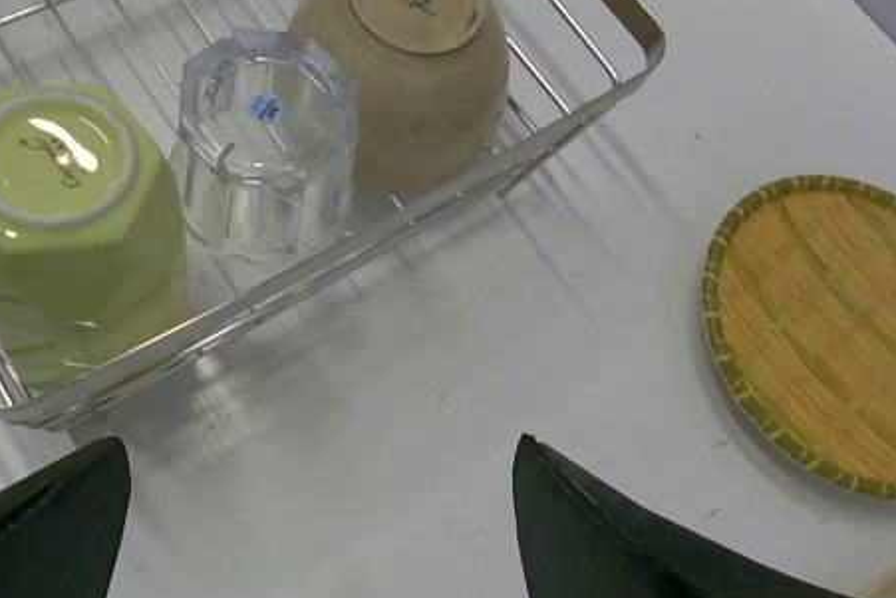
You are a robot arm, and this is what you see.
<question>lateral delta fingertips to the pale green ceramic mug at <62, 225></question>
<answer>7.7 cm to the left</answer>
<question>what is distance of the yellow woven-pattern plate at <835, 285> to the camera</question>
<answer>about 42.3 cm</answer>
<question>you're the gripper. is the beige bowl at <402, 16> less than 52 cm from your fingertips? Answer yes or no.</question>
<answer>yes</answer>
